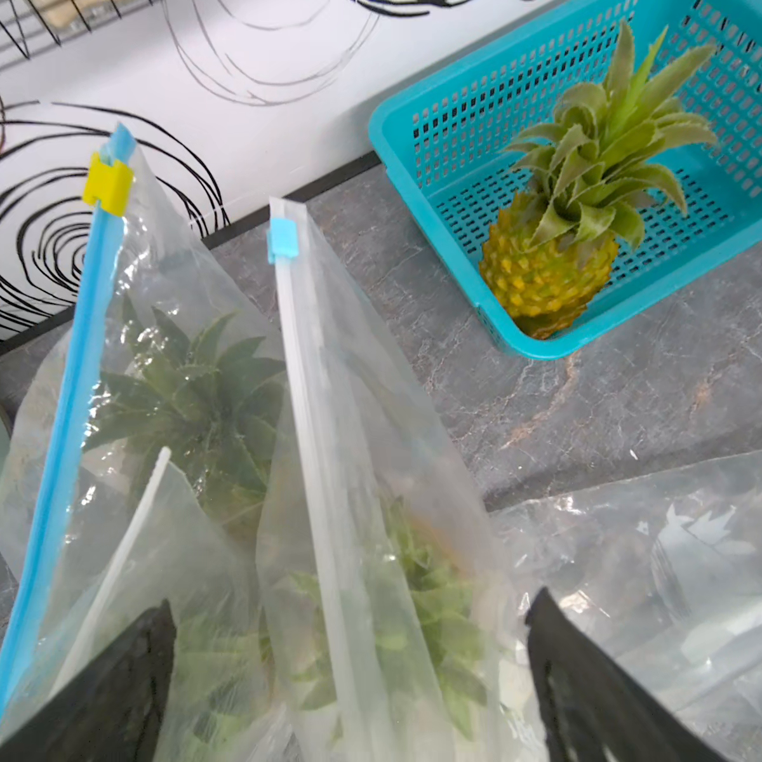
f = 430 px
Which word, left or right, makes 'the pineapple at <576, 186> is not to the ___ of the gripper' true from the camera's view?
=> Left
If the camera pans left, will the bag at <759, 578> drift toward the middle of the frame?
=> No
